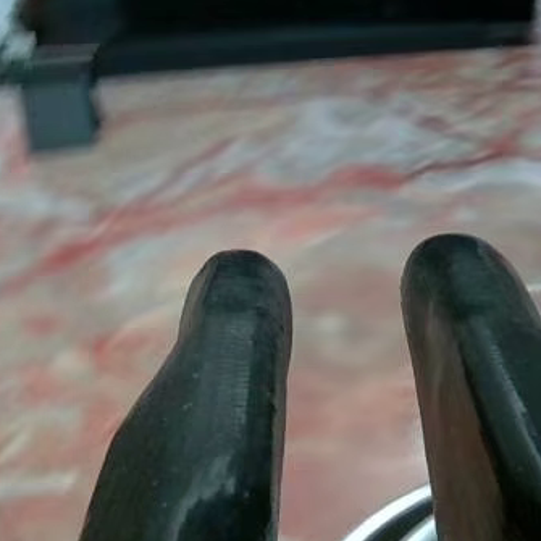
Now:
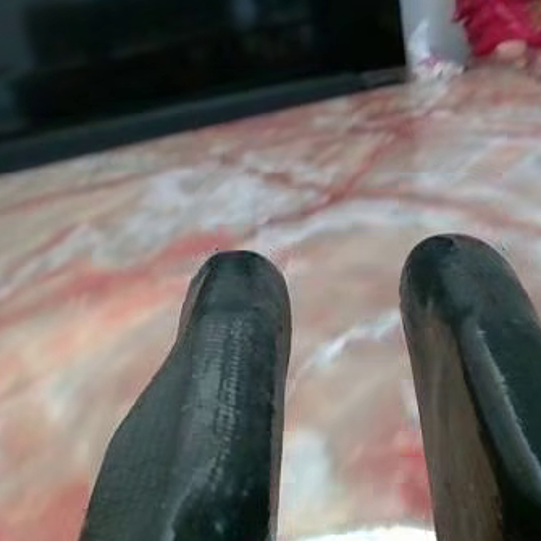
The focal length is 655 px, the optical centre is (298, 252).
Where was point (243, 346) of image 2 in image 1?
on the gripper
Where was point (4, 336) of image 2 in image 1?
[185, 234]
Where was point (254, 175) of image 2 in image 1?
[406, 117]
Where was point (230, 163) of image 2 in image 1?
[380, 101]
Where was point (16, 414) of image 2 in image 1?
hidden
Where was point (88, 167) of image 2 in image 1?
[231, 81]
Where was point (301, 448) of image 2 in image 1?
hidden
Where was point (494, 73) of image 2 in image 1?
out of view
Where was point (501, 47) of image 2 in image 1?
out of view
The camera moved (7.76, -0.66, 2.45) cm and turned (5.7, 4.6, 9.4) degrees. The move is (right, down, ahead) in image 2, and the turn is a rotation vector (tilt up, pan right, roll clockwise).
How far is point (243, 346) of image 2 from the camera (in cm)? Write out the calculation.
Match in image 1: it moves with the camera, so can't triangulate
Estimated depth ≈ 7.4 cm
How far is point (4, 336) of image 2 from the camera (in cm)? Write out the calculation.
Match in image 1: (185, 234)
Lens distortion: small
Corrected for the turn = (185, 234) rotated by (-5.7, -4.6, -9.4) degrees = (134, 323)
Disparity in x = 134 − 4 = 130 px
Pixels from centre = 134 − 298 = -164 px
Depth = (focal length × move right − pixels from centre × move ahead) / disparity = (655 × 7.76 − (-164) × 2.45) / 130 = (5082.8 − (-401.8)) / 130 = 5484.6 / 130 = 42.2 cm
